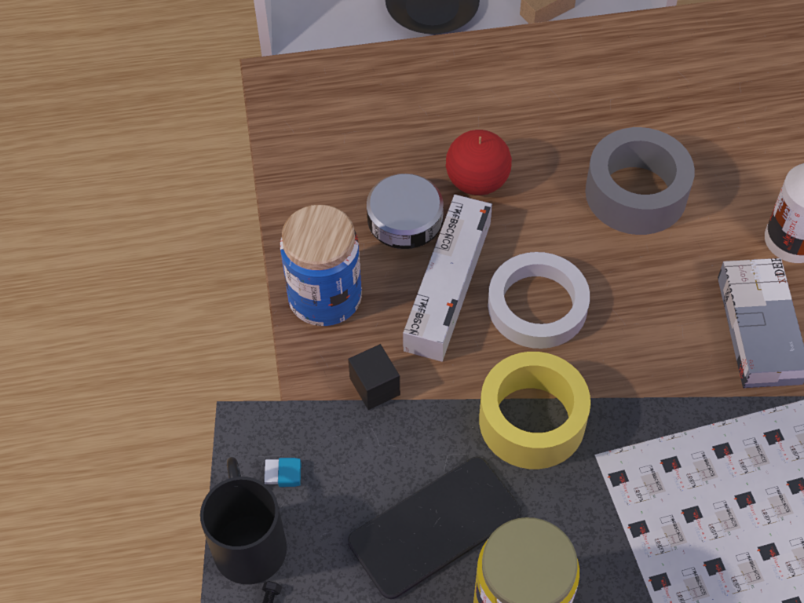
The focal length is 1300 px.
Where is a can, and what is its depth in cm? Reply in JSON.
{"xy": [404, 211], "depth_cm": 142.9}
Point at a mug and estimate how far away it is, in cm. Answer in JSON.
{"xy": [241, 524], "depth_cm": 126.8}
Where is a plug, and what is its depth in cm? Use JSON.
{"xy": [283, 472], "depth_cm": 128.6}
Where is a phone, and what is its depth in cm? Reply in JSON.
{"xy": [433, 527], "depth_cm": 126.0}
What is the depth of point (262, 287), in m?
2.443
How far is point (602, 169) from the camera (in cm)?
144.1
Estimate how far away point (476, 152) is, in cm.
143.1
